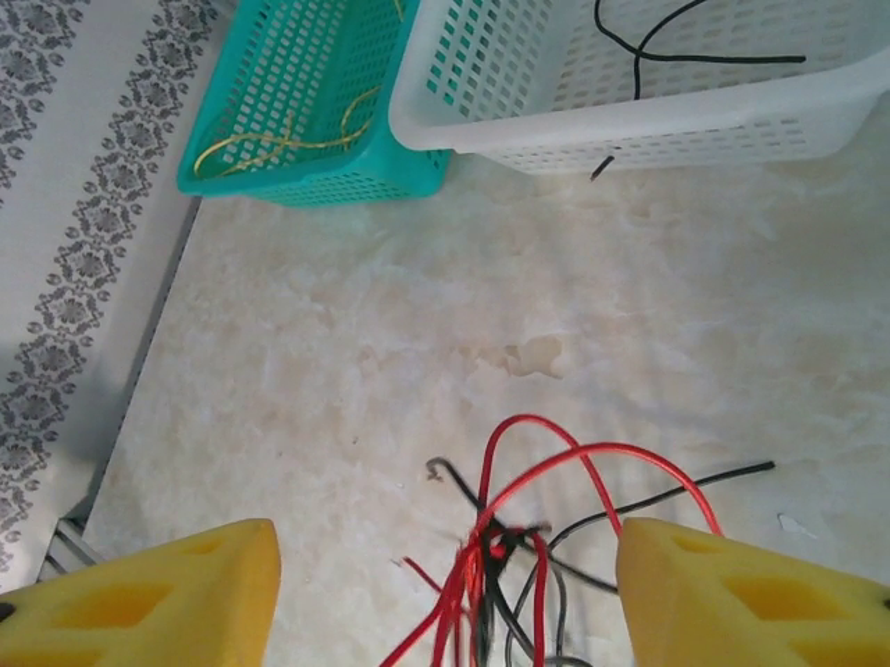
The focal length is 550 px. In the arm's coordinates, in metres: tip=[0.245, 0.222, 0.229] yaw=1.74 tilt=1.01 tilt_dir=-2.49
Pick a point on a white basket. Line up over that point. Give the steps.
White basket: at (518, 82)
Spot straight below the gripper: (720, 556)
Offset right in the image ≈ -0.067 m
Offset up in the image ≈ 0.310 m
Image right, in the arm's axes = (cos(yaw), sin(yaw)) = (cos(1.74), sin(1.74)) = (-0.168, 0.986)
Image up, in the arm's axes = (-sin(yaw), cos(yaw)) = (-0.986, -0.168)
Move = offset right × image right + offset up × image up = -0.067 × (-0.168, 0.986) + 0.310 × (-0.986, -0.168) = (-0.294, -0.118) m
Goal = tip + move = (0.245, 0.222) + (-0.294, -0.118) = (-0.049, 0.104) m
Length of the move = √((-0.294)² + (-0.118)²) = 0.317 m
Lined up already (within 0.02 m)? 0.317 ≥ 0.02, so no
